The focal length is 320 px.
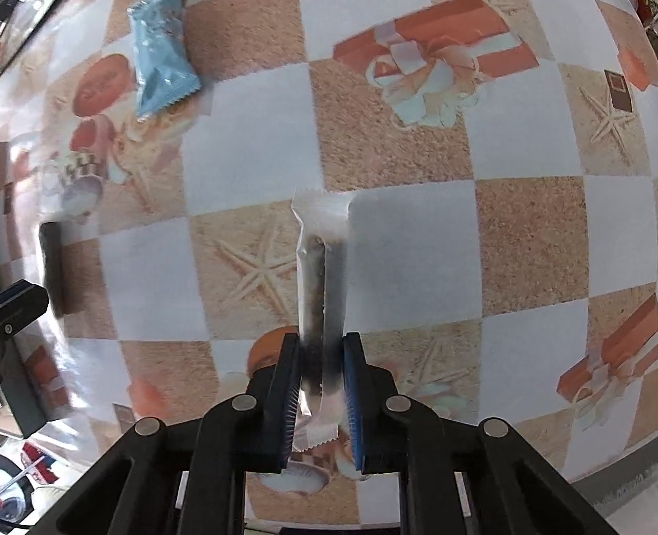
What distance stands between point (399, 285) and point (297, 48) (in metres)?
0.143

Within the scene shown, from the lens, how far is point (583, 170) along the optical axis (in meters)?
0.138

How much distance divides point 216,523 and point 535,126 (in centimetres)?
21.1

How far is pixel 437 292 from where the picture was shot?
16.1cm

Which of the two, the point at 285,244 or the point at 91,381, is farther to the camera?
the point at 91,381

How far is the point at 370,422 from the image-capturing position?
0.077 m

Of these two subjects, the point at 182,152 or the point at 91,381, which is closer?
the point at 182,152

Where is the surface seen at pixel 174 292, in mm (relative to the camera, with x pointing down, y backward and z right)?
(16, -178, -95)

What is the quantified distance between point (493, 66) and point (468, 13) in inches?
1.53

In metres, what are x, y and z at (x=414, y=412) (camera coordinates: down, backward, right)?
(0.039, -0.077, 0.023)

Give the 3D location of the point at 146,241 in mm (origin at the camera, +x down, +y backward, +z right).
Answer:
(-16, -175, -114)

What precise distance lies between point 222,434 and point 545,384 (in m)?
0.198

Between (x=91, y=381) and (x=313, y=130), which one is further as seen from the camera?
(x=91, y=381)

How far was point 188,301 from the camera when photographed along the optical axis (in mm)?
178

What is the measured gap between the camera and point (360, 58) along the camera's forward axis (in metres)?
0.145

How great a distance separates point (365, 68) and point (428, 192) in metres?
0.075

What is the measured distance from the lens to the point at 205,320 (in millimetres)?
179

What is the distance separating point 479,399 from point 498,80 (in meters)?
0.190

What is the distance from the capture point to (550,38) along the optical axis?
124mm

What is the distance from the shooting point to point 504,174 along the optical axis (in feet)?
0.481

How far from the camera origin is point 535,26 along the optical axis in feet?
0.408
